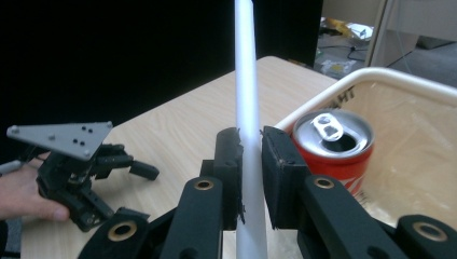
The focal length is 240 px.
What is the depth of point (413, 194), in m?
0.25
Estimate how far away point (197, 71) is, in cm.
90.3
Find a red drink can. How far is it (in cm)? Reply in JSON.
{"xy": [332, 134], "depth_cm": 16.8}
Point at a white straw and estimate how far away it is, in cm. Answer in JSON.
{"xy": [251, 233], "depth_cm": 7.9}
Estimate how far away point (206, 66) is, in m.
0.92
